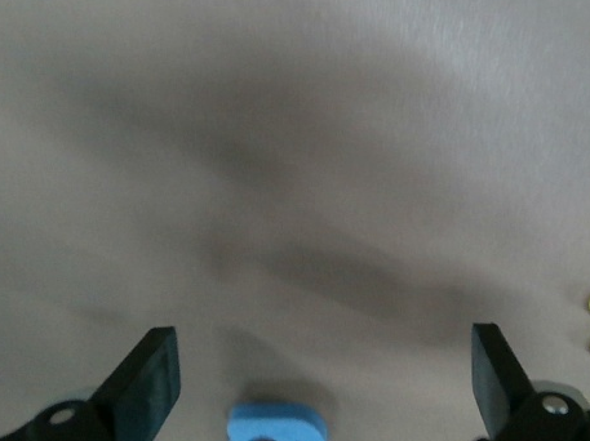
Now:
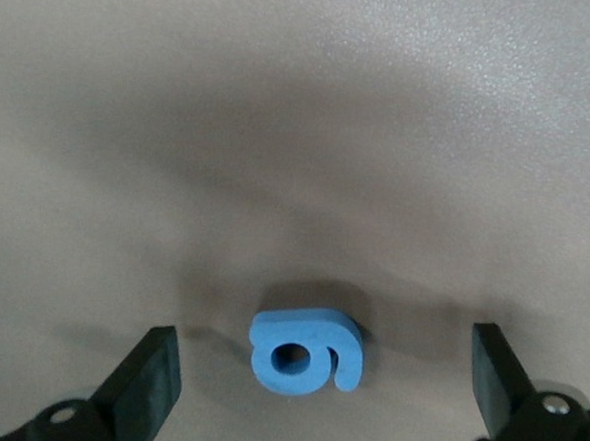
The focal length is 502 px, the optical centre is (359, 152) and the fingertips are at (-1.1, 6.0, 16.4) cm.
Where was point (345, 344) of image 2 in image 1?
[311, 440]
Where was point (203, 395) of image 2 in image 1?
out of view
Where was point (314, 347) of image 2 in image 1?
out of view
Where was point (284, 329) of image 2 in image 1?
[258, 425]
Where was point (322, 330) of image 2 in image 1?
[292, 427]
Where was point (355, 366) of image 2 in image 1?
out of view
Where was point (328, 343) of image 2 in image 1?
[297, 439]
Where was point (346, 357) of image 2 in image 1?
out of view
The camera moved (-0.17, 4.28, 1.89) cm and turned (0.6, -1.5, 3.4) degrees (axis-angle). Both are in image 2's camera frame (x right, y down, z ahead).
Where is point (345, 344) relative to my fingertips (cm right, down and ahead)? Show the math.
In image 1: (311, 440)
Lens distortion: small
Without the rotation = (311, 440) rotated by (-0.6, 1.5, -3.4) degrees = (341, 448)
Parallax in y = 448 − 344 = 104 px
Pixels from centre = 448 − 152 = 296 px
Depth = (focal length × move down − pixels from centre × move ahead) / parallax = (502 × 4.28 − 296 × 1.89) / 104 = (2148.56 − 559.44) / 104 = 1589.12 / 104 = 15.3 cm
Right of the camera = (x − centre x) × depth / focal length = (345 − 359) × 15.3 / 502 = -0.4 cm
Down from the camera = (y − centre y) × depth / focal length = (344 − 152) × 15.3 / 502 = 5.9 cm
Offset = (right, down, depth) − fingertips = (-0.4, 5.9, 15.3) − (-1.1, 6.0, 16.4) = (0.7, -0.1, -1.1) cm
Between the fingers? yes
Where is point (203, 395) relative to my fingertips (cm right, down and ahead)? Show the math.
In image 1: out of view, so can't triangulate
Depth by eye ≈ 15.9 cm
Right of the camera = (x − centre x) × depth / focal length = (203 − 359) × 15.9 / 502 = -4.9 cm
Down from the camera = (y − centre y) × depth / focal length = (395 − 152) × 15.9 / 502 = 7.7 cm
Offset = (right, down, depth) − fingertips = (-4.9, 7.7, 15.9) − (-1.1, 6.0, 16.4) = (-3.8, 1.7, -0.5) cm
Between the fingers? maybe
